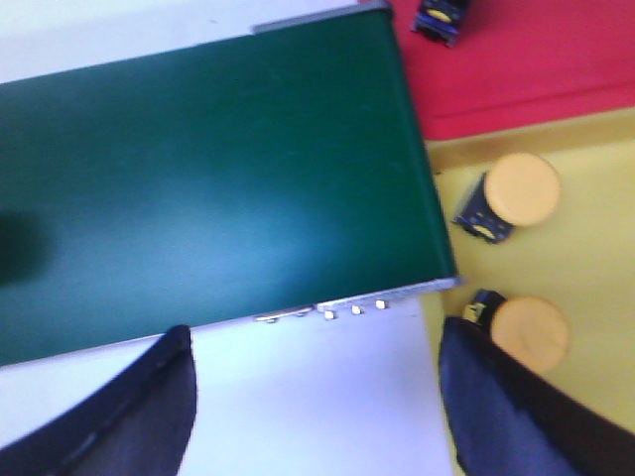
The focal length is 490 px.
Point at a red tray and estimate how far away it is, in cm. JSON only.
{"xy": [530, 61], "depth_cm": 33.9}
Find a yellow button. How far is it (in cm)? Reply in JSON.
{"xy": [523, 187], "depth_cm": 25.0}
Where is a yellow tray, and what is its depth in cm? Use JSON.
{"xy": [573, 260], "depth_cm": 32.2}
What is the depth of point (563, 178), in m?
0.329
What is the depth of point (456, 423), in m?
0.104
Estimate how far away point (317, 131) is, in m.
0.264
